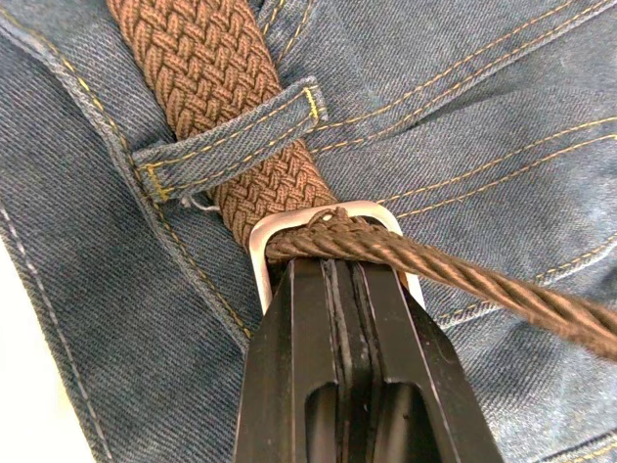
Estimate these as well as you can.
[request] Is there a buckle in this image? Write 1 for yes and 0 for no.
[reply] 1
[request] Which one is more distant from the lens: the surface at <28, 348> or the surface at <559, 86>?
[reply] the surface at <559, 86>
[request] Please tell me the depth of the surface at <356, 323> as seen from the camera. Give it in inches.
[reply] approximately 2.6 inches
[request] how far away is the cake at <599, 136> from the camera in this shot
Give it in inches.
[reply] I can't answer that: there isn't a cake in the photo.
